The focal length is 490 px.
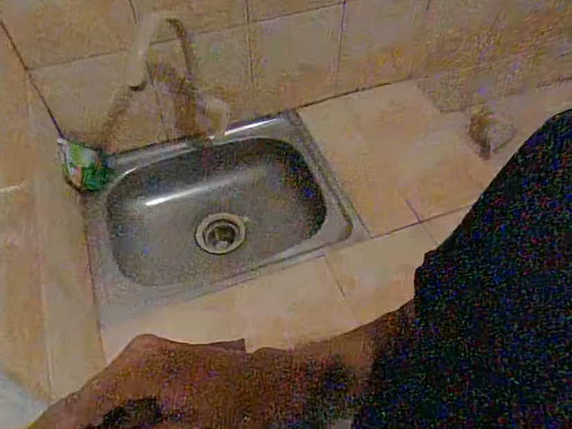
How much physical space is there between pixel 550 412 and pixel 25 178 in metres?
0.914

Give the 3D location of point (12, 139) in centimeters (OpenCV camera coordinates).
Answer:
(-49.1, -13.5, 87.1)

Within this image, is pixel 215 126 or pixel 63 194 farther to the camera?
pixel 215 126

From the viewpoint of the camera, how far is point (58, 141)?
0.884 m

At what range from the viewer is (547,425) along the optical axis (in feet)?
1.394

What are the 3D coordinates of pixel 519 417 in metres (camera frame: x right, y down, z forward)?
(0.209, 0.182, 0.434)

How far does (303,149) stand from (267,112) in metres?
0.110

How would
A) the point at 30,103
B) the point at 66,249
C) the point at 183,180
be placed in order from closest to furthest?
1. the point at 30,103
2. the point at 66,249
3. the point at 183,180

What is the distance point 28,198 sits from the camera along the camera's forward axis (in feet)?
2.899

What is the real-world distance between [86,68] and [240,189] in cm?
39.0

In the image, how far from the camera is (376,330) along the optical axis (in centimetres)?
48.7

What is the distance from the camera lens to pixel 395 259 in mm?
892

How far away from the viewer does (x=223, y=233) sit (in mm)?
1085

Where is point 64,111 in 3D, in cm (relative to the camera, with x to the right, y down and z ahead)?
(-40.4, -18.9, 88.7)

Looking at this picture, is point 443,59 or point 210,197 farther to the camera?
point 210,197

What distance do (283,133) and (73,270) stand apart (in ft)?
1.684

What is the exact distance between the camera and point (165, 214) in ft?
3.448

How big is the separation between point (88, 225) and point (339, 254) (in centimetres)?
50.7

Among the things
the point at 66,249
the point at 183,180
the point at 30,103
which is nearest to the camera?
the point at 30,103

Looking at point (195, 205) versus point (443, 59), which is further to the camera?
point (195, 205)

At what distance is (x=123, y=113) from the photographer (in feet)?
3.097

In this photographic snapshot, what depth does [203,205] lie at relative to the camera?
3.503ft

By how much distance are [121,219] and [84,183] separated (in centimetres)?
11.3
